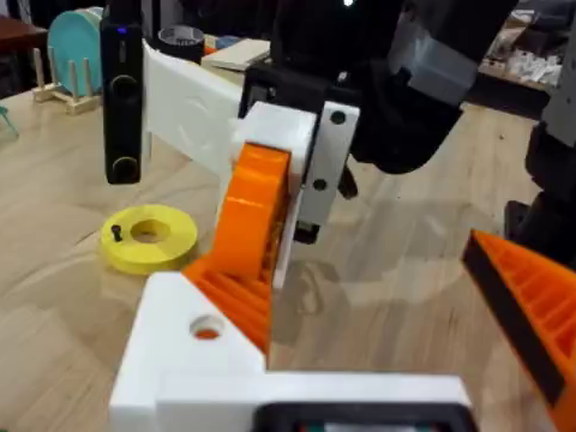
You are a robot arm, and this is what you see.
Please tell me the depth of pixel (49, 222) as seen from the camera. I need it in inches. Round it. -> Estimated at 17 inches.
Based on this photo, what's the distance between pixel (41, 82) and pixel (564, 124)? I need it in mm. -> I get 690 millimetres.
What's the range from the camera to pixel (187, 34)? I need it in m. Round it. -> It's roughly 0.83 metres from the lens.
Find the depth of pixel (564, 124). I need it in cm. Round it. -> Close to 39 centimetres.
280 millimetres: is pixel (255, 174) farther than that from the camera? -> no
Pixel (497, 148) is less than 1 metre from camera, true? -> yes
